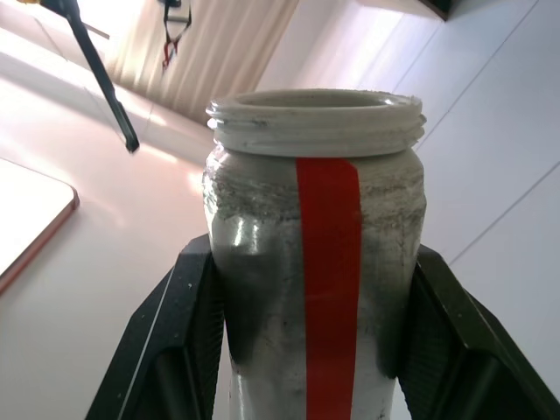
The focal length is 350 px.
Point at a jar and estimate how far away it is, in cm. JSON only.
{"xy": [262, 262], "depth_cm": 6.5}
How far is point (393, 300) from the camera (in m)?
0.068
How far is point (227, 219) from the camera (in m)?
0.068
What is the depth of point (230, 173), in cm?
6.6
